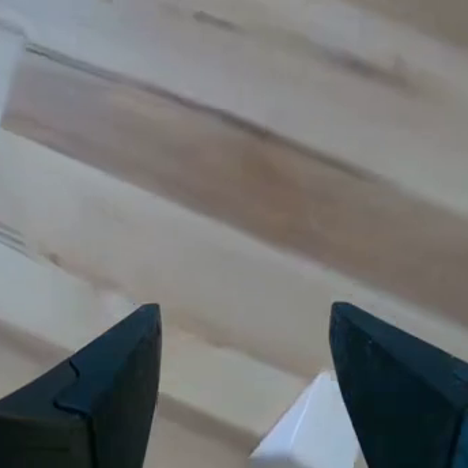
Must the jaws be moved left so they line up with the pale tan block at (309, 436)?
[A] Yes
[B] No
B
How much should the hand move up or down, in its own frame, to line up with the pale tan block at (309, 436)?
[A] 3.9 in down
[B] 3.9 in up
A
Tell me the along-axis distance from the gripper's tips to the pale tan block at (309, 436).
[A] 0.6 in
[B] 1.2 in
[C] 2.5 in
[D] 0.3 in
C
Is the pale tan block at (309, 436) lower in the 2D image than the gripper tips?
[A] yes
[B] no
A
